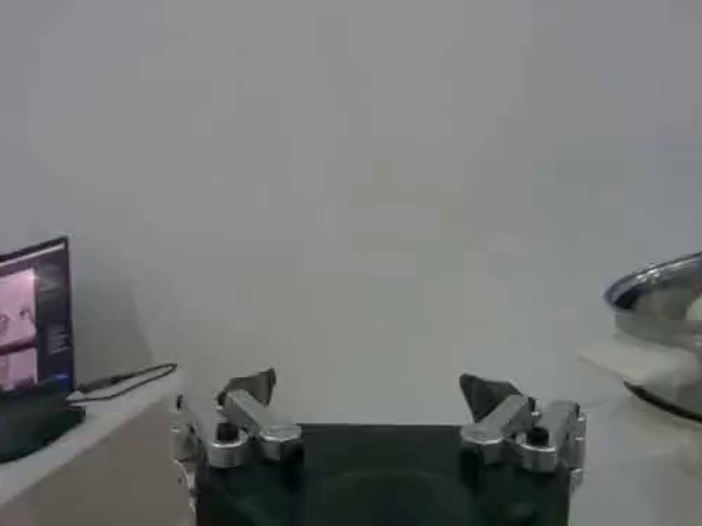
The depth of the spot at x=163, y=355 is 83.6 centimetres.
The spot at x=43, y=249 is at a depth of 76.4 centimetres.
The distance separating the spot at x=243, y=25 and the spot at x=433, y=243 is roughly 46.5 centimetres.
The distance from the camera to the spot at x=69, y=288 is 74.2 centimetres.
